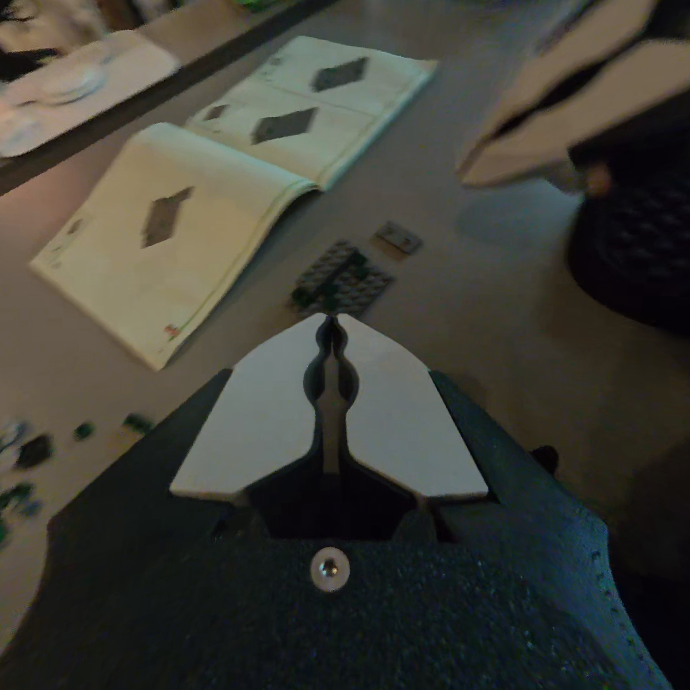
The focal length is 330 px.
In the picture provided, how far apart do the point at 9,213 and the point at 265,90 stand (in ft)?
0.917

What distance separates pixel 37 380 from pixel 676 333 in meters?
0.413

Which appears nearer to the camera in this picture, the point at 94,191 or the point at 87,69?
the point at 94,191

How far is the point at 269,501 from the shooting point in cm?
6.6

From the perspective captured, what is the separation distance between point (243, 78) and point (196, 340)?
324 mm

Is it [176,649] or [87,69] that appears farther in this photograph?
[87,69]

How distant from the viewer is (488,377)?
20.1cm

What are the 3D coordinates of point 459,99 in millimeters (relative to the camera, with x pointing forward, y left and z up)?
(311, -107, 231)

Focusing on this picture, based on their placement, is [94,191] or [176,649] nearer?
[176,649]

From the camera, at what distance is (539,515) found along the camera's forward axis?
0.062m

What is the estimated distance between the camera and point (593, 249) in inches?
8.47

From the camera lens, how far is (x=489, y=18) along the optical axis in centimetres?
36.3

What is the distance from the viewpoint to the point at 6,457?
203 mm

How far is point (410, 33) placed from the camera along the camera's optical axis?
1.204ft

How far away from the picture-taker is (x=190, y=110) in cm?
34.7

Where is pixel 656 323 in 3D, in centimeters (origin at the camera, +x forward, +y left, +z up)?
(20.1, -18.3, 1.3)

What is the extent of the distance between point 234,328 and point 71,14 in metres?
3.430

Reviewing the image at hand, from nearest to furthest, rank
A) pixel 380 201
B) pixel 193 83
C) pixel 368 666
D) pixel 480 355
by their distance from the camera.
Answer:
1. pixel 368 666
2. pixel 480 355
3. pixel 380 201
4. pixel 193 83

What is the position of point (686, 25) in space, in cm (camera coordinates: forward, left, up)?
(13.1, -13.2, 12.4)

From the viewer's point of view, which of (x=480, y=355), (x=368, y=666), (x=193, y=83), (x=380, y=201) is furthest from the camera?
(x=193, y=83)

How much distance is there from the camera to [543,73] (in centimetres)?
15.4

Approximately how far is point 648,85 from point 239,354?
23.1 centimetres

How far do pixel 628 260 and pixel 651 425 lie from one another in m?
0.097
